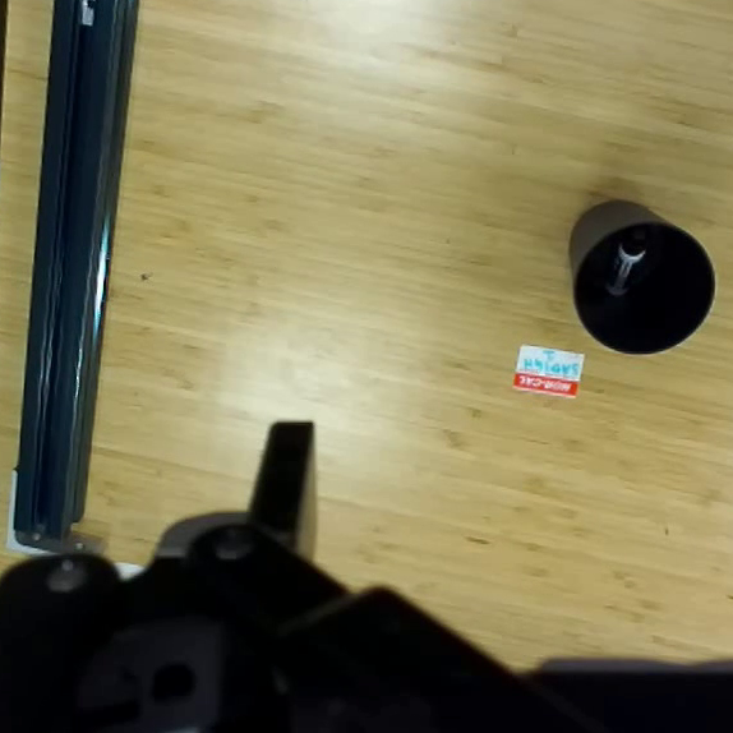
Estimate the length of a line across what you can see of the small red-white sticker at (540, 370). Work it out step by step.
Real size ≈ 5.3 cm
Edge pixels: (516, 366), (580, 377)
Apparent size = √((580 − 516)² + (377 − 366)²) = 65 px
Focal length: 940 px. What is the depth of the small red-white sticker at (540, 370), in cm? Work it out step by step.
Depth = focal length × real size / apparent size = 940 × 5.3 / 65 = 76.6 cm
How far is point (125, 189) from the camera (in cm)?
73.2
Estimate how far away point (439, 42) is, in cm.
67.6
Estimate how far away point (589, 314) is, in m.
0.659
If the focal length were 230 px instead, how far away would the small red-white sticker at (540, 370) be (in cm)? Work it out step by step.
Depth = focal length × real size / apparent size = 230 × 5.3 / 65 = 18.8 cm
